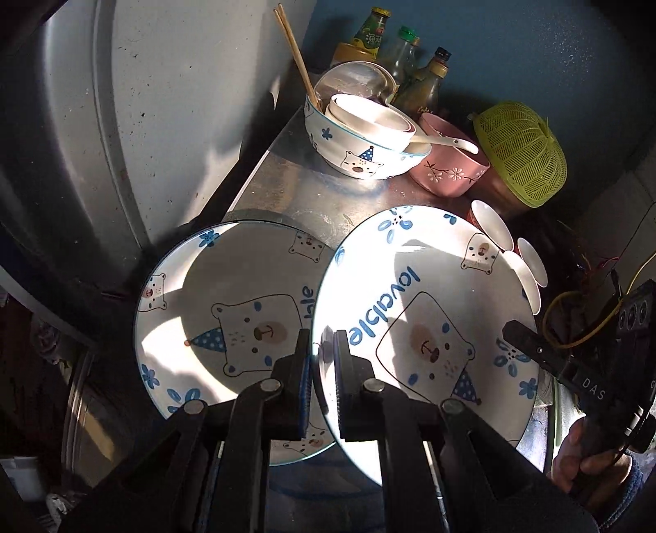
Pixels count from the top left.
distance camera to the point at <234, 309>: 19.3 cm
the point at <234, 309> / the point at <314, 343> distance: 11.6 cm
more distant: the point at <149, 212> or the point at <534, 215>: The point at <534, 215>
the point at <314, 343> distance to camera: 10.0 cm
range to the point at <521, 157>: 31.9 cm
the point at <164, 268> camera depth: 15.7 cm
